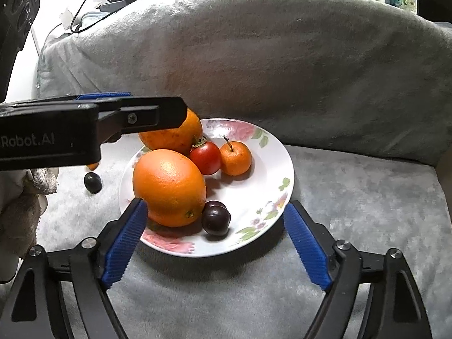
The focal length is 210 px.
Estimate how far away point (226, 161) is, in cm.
21.1
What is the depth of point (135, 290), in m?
0.140
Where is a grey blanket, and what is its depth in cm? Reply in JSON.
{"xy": [241, 309], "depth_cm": 12.1}
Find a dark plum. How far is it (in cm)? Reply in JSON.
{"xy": [215, 219], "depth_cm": 15.4}
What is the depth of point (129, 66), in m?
0.259
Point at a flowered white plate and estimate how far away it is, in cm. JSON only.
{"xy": [256, 196], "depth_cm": 19.4}
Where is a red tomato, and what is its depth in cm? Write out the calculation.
Location: (206, 155)
Opposite edges: (198, 146), (217, 170)
Span in the image = sqrt((217 - 198)**2 + (170 - 146)**2) = 31 px
True span ~ 3.1 cm
Distance from the camera = focal length * true span / span in the image = 210 * 3.1 / 31 = 21.0 cm
